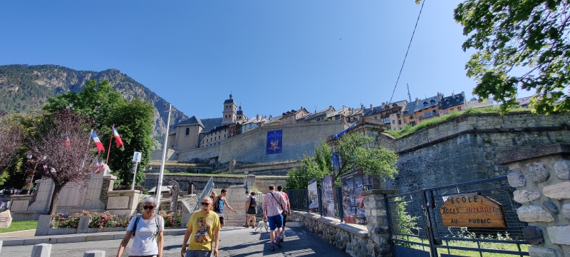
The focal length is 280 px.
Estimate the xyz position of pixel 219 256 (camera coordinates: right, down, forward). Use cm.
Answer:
(-155, 301, 650)

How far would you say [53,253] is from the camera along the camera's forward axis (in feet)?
24.8

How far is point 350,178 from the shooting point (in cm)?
721

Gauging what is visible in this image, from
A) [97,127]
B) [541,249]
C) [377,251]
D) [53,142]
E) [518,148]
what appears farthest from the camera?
[97,127]

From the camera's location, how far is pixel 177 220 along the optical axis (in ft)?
39.3

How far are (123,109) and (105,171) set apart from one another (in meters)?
12.9

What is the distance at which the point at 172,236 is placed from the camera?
10102 millimetres

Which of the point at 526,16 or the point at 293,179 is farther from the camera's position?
the point at 293,179

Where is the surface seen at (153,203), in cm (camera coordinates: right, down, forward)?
(-206, 117, 432)

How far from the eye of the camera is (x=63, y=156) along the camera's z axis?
51.0 feet

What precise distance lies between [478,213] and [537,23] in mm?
5404

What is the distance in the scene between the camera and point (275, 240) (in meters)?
8.03

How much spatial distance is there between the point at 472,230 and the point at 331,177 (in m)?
3.86

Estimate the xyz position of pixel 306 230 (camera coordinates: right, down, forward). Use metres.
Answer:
(0.79, 3.84, 10.36)

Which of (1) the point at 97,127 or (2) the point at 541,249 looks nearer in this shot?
(2) the point at 541,249

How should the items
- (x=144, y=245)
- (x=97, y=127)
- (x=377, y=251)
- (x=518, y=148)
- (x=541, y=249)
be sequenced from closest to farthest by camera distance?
1. (x=541, y=249)
2. (x=144, y=245)
3. (x=377, y=251)
4. (x=518, y=148)
5. (x=97, y=127)

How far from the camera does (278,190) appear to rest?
8.30 meters

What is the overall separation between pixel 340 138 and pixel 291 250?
15349 mm

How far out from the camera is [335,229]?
743 cm

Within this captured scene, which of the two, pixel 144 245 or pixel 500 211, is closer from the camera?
pixel 500 211

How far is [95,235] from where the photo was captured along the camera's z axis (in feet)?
32.4

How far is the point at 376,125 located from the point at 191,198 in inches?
570

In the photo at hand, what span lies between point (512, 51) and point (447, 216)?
5.55m
